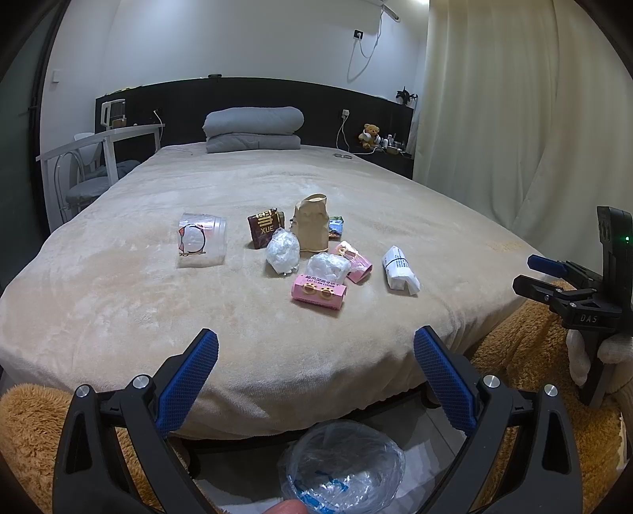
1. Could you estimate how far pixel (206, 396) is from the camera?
Roughly 7.9 in from the viewpoint.
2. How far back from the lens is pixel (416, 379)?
That's 13.5 in.
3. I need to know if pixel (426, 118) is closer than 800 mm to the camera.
No
